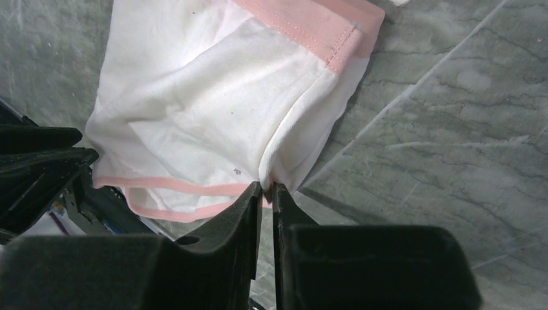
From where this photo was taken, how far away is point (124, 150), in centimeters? Roughly 22.9 cm from the viewpoint.
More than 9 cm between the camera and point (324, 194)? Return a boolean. true
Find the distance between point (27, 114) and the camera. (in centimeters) Close to 33.7 cm.
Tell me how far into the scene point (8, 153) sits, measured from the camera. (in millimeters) 200 mm, roughly.
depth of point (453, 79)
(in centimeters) The depth is 10.0 cm.
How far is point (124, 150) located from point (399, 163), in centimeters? It's about 20.9 cm.
